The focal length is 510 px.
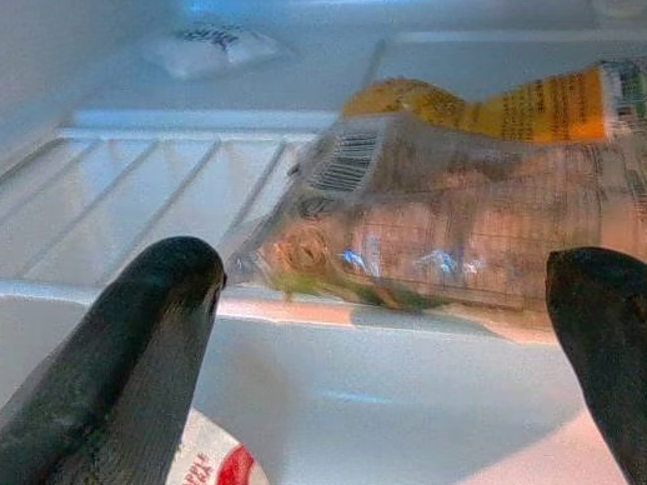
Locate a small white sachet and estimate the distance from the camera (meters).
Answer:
[207,48], 0.282 meters

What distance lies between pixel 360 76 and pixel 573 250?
19.8 centimetres

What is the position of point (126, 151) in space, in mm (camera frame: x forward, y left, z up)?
(236, 92, 42)

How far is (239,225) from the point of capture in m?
0.184

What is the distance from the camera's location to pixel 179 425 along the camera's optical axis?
81 mm

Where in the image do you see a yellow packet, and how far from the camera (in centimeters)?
[531, 104], 16.7 centimeters

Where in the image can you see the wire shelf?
(181, 205)

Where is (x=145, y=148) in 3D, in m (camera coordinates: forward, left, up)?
(0.236, 0.083, 0.044)

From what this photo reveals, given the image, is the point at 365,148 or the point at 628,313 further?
the point at 365,148

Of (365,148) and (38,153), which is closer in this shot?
(365,148)

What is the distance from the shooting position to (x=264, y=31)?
31.1 cm

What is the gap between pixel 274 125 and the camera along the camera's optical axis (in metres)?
0.236

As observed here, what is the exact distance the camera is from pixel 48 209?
21.2 centimetres

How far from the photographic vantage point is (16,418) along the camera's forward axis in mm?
60

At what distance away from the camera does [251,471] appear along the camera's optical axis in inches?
9.80

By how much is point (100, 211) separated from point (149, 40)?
142 millimetres

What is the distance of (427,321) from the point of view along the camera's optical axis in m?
0.124

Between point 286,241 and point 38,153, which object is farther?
point 38,153

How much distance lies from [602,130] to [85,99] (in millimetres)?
239

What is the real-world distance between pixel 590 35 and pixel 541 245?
20.7 cm
